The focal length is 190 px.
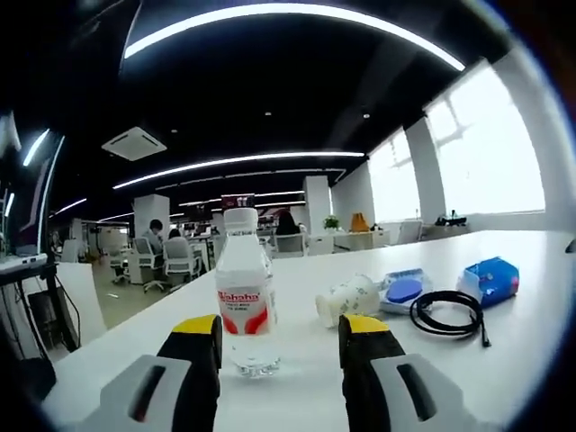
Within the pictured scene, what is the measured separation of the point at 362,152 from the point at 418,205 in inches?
94.88

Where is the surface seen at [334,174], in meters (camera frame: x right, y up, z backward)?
(1.624, 1.762, -5.910)

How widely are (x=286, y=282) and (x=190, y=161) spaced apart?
15.288ft

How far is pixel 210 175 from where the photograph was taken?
5.030 m

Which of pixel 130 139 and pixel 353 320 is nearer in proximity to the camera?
pixel 353 320

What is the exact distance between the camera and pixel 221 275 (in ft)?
0.506

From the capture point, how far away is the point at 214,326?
0.301 ft

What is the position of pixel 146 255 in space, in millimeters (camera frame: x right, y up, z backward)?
(-2695, -521, -3012)

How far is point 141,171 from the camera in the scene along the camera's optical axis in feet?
13.096

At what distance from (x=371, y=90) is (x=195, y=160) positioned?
419.5 centimetres

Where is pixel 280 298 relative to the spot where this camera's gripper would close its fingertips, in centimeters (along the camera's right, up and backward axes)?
(-0.7, -11.4, -30.8)

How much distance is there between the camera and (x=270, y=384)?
153mm

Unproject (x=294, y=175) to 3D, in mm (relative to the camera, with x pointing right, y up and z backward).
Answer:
(318, 1606, -5720)

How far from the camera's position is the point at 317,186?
5656 mm

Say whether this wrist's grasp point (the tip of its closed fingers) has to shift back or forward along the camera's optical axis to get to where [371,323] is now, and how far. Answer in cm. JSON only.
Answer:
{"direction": "back", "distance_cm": 3.3}

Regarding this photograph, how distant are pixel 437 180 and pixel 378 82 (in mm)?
1952

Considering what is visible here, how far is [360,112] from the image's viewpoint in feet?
10.560

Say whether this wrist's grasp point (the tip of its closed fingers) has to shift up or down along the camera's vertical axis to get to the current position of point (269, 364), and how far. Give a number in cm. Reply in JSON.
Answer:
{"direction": "down", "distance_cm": 9.3}

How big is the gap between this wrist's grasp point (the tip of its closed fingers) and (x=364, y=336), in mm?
62

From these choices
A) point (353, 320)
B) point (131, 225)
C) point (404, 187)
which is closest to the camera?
point (353, 320)

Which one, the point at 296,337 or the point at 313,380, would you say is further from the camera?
the point at 296,337

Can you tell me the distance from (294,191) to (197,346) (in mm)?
5809

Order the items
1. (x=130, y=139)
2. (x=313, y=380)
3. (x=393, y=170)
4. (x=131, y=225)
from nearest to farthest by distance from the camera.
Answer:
(x=313, y=380), (x=130, y=139), (x=393, y=170), (x=131, y=225)

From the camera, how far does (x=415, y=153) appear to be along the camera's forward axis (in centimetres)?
281.8

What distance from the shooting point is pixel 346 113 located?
3.340 m

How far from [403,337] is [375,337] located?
189 millimetres

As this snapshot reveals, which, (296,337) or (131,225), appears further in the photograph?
(131,225)
